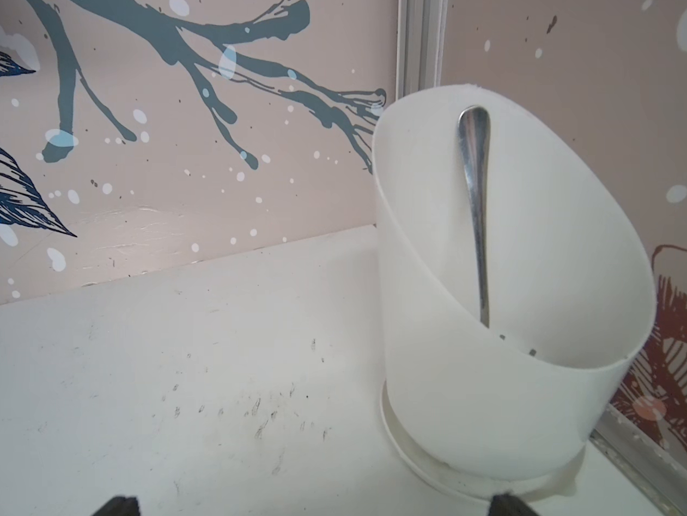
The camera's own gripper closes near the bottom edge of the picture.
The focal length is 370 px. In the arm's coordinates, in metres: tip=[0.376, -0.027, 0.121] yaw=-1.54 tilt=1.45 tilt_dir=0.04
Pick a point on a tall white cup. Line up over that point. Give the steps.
Tall white cup: pixel (499, 411)
Where the gripper would land: below the image
Error right in the image ≈ 0.083 m
Error up in the image ≈ 0.060 m
Image right, in the arm's axes = (cos(yaw), sin(yaw)) = (cos(-1.54), sin(-1.54)) = (0.031, -1.000)
Image up, in the arm's axes = (-sin(yaw), cos(yaw)) = (1.000, 0.031)
Move = error right × image right + error up × image up = 0.083 × (0.031, -1.000) + 0.060 × (1.000, 0.031) = (0.063, -0.081) m
Target = tip + move = (0.376, -0.027) + (0.063, -0.081) = (0.439, -0.108) m
Distance to move = √(0.063² + (-0.081)²) = 0.103 m
Lined up already (within 0.02 m)? 0.103 ≥ 0.02, so no
